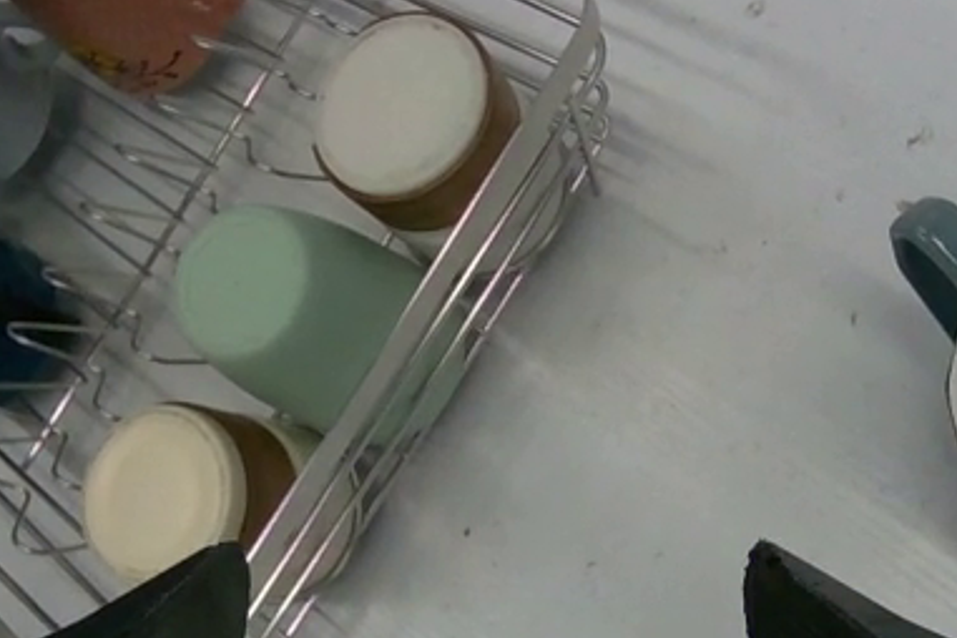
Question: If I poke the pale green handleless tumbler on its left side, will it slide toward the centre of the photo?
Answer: yes

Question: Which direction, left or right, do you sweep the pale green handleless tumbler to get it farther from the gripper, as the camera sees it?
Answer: left

